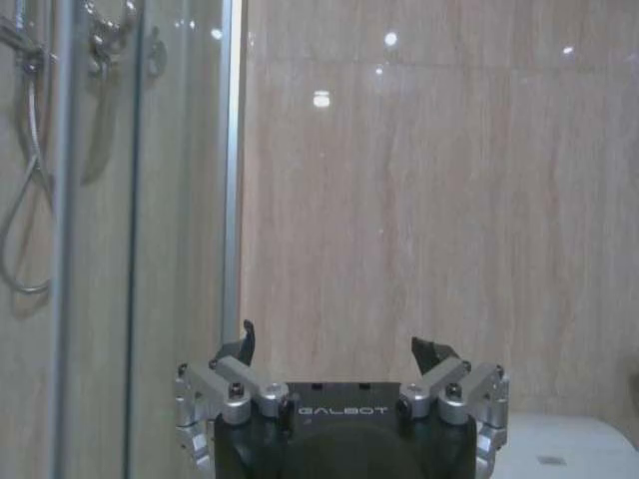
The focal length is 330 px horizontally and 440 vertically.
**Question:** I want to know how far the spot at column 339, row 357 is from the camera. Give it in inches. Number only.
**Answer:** 28

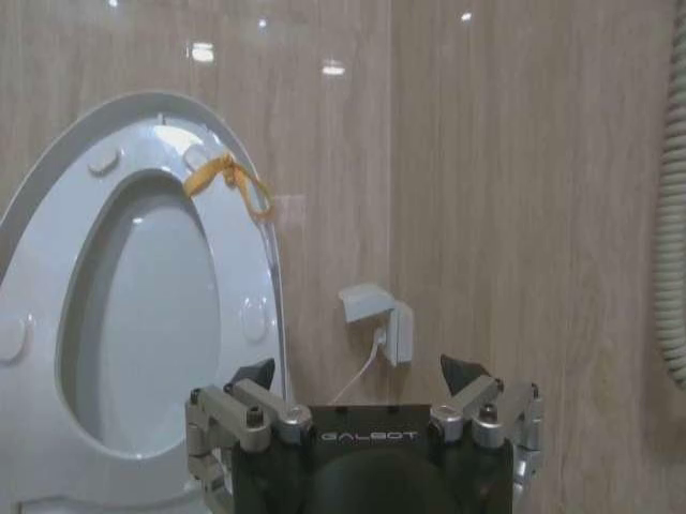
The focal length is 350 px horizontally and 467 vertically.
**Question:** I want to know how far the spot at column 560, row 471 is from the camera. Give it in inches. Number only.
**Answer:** 14

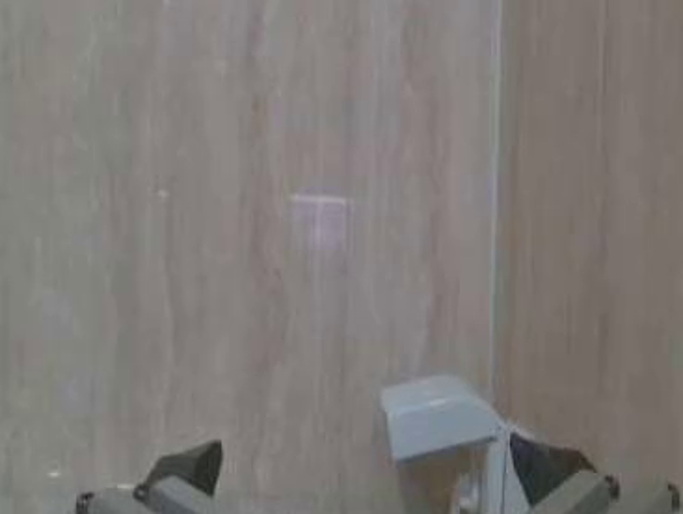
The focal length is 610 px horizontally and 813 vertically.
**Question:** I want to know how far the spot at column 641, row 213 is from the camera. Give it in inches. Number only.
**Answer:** 16

